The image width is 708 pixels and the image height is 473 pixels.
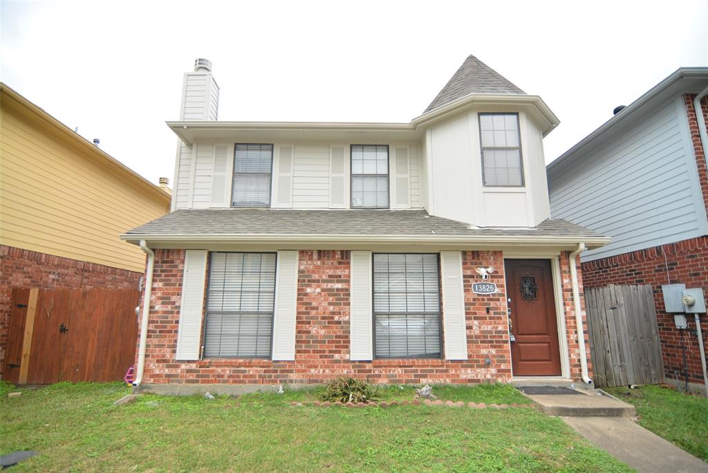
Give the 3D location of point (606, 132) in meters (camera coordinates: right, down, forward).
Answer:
(5.60, -2.31, 7.90)

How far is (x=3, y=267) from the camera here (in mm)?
6664

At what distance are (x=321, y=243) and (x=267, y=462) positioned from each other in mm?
3423

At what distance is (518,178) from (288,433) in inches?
228

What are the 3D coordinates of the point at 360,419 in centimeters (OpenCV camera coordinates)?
(8, 232, 453)

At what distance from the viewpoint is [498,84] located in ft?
23.9

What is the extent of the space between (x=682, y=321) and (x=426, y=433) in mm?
5176

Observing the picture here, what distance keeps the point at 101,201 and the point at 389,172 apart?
7.88 metres

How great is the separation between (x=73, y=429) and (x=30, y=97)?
683 cm

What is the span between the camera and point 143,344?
5957mm

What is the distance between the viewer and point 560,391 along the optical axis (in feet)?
18.3

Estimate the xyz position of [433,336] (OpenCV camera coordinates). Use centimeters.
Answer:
(137, 173, 619)

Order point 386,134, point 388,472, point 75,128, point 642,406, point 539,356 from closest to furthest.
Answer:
point 388,472 < point 642,406 < point 539,356 < point 386,134 < point 75,128

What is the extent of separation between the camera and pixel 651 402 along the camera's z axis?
17.8ft

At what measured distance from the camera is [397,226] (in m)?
6.43

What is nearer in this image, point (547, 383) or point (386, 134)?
point (547, 383)

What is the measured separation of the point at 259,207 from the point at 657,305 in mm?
7869

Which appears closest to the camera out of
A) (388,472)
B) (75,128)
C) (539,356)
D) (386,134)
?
(388,472)

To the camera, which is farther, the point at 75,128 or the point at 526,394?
the point at 75,128

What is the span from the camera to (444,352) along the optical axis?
601 cm

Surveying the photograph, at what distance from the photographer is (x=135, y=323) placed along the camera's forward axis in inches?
276

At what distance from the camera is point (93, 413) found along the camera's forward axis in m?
4.89

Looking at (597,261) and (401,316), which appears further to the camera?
(597,261)
